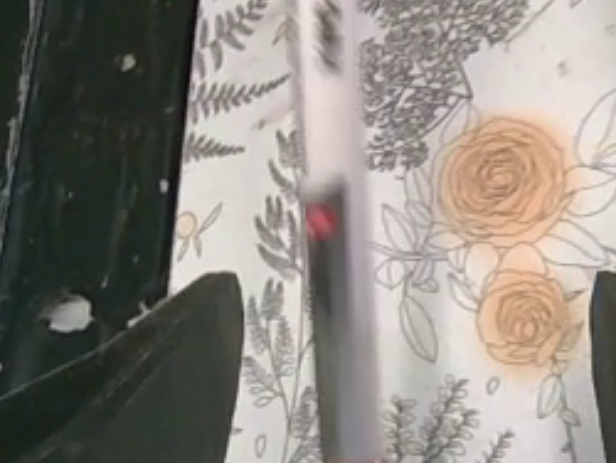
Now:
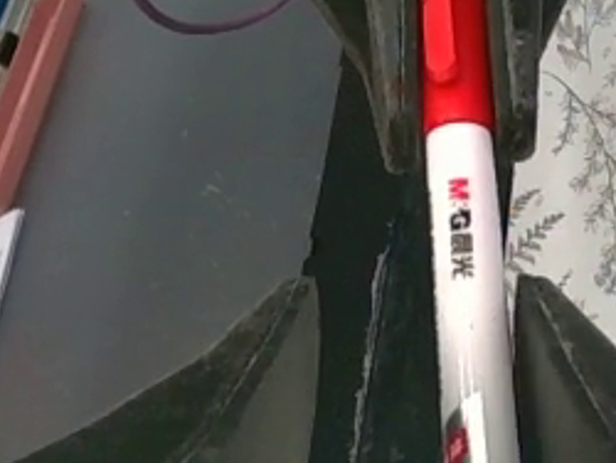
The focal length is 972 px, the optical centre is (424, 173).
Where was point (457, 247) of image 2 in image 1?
moved
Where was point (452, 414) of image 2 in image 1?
moved
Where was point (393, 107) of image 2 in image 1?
moved
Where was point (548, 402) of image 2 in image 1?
on the gripper
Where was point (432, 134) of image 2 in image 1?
moved
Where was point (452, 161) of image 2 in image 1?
moved
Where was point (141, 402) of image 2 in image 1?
on the gripper
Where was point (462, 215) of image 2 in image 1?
moved
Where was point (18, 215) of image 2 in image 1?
out of view
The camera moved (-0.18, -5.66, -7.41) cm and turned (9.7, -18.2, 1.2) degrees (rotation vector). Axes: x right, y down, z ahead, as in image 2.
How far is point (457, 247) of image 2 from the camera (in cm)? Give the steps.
Match in image 1: it moved, so can't triangulate
Estimated depth ≈ 13.5 cm
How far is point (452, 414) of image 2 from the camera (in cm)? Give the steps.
Match in image 1: it moved, so can't triangulate
Estimated depth ≈ 12.7 cm
